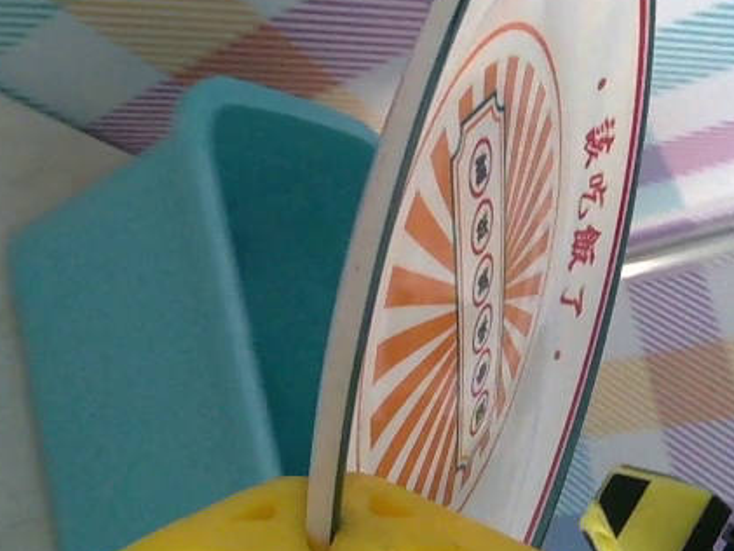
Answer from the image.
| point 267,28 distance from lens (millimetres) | 434 |
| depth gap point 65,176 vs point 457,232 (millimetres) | 327 |
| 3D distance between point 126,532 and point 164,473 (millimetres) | 50 |
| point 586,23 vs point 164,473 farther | point 164,473 |
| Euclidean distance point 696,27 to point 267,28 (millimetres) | 296 |
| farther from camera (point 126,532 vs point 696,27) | point 696,27 |
